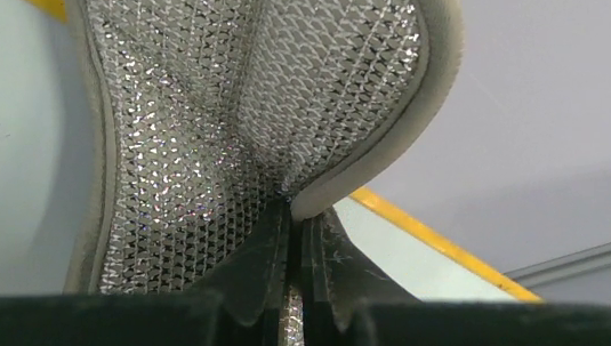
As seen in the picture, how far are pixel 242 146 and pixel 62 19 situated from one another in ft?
0.171

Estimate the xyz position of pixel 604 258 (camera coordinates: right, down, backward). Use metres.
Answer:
(0.465, 0.133, -0.759)

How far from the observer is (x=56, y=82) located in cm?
11.7

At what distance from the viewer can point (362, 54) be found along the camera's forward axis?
0.338 feet

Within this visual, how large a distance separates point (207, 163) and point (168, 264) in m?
0.030

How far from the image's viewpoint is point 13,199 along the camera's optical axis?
0.396 feet

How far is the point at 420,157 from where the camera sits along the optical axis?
44.2 cm

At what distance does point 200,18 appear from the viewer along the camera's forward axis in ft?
0.354

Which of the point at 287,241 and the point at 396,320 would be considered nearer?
the point at 396,320

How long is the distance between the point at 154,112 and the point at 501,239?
0.644 metres

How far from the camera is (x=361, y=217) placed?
17.4 centimetres

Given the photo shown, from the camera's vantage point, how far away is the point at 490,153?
448 millimetres

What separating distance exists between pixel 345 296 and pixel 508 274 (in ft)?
2.787

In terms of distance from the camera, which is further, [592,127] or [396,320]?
[592,127]

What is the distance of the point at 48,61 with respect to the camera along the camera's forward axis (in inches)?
4.52

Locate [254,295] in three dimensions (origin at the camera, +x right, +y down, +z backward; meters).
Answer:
(-0.008, 0.019, -0.078)

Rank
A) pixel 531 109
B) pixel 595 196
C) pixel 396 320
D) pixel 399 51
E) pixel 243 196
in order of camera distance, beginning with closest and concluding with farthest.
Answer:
pixel 396 320 < pixel 399 51 < pixel 243 196 < pixel 531 109 < pixel 595 196
